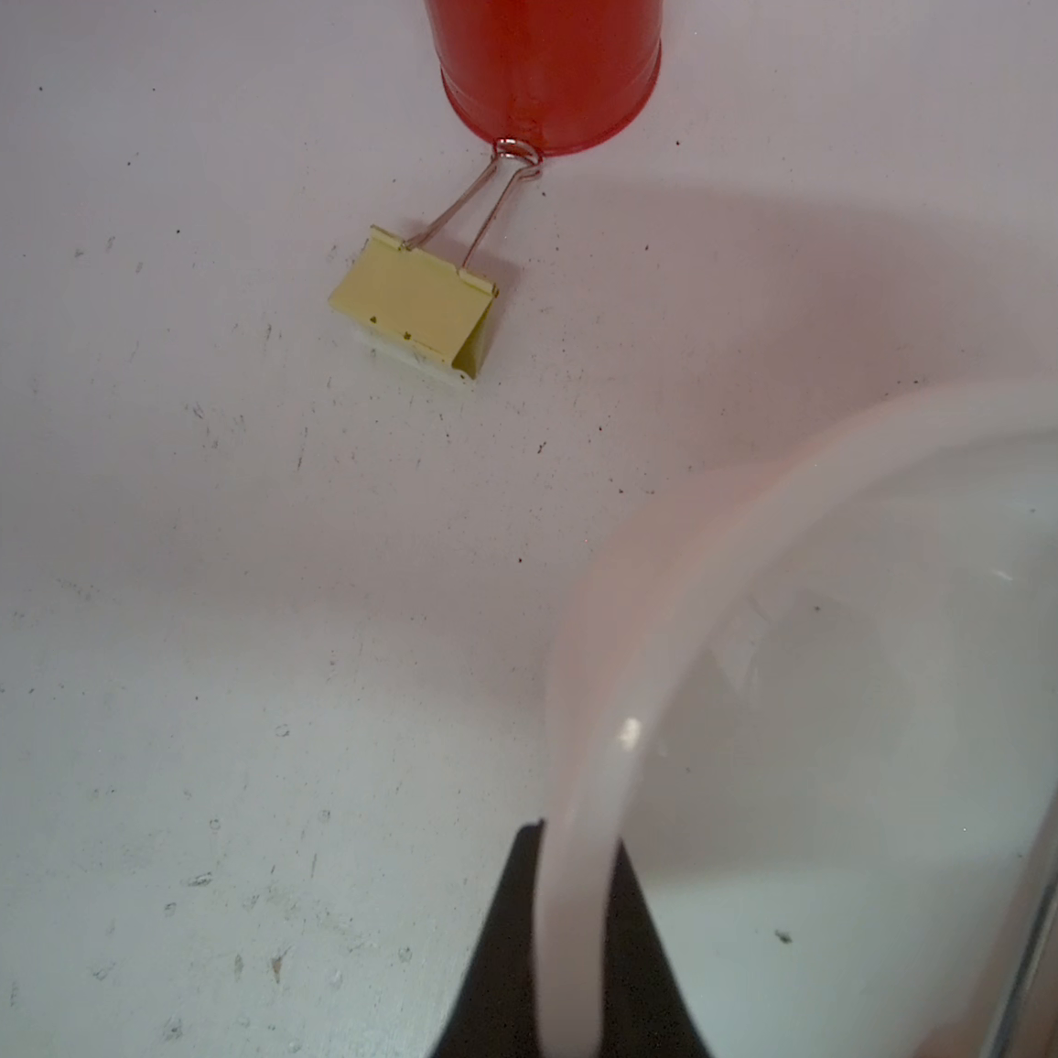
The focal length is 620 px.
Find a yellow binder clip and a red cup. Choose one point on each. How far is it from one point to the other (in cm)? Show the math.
Yellow binder clip: at (408, 294), depth ≈ 20.9 cm
Red cup: at (549, 47), depth ≈ 21.1 cm
Offset across the image ≈ 9.4 cm
Depth offset = 21.1 − 20.9 = 0.2 cm
Distance = √(offset across the image² + depth offset²) = √(9.4² + 0.2²) = 9.4 cm
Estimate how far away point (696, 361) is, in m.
0.22
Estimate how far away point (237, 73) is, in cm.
26.7
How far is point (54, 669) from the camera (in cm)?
21.2
